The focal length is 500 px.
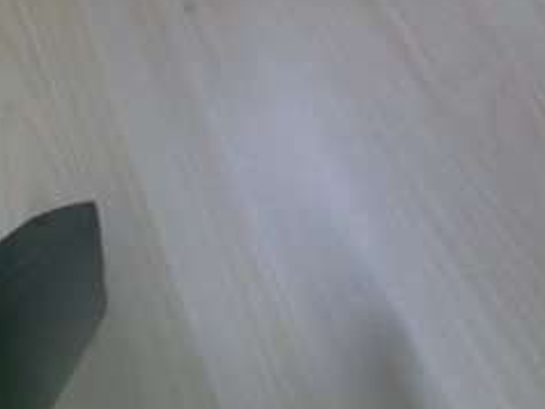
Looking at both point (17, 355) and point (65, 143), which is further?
point (65, 143)

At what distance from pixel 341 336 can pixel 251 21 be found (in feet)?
0.43

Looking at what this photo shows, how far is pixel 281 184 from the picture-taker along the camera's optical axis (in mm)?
181

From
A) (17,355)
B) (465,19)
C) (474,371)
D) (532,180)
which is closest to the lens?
(17,355)

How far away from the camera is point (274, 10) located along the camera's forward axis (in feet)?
0.68

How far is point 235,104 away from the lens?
193 mm

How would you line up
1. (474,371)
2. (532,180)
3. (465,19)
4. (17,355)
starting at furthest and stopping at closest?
(465,19)
(532,180)
(474,371)
(17,355)

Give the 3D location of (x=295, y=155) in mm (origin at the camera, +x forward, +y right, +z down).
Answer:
(184, 9, -18)

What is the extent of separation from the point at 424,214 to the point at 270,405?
8.2 cm

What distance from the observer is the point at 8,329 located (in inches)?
2.59

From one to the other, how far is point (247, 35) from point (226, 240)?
0.284ft

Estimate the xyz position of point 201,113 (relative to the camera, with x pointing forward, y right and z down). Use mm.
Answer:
(192, -27, -35)

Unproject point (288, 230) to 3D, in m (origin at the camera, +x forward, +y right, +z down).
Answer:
(0.175, 0.006, 0.009)

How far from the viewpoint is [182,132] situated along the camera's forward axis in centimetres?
19.0

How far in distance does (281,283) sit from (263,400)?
0.04m

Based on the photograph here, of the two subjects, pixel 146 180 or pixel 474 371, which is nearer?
pixel 474 371

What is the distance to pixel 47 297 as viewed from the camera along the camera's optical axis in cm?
7.4

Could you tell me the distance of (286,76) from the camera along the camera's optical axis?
0.20 meters

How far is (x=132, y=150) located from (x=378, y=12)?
0.377 feet

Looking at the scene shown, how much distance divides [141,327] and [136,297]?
0.033 ft

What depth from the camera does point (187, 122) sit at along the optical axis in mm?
191

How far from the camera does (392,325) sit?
16.3 centimetres

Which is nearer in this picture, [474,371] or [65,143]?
[474,371]
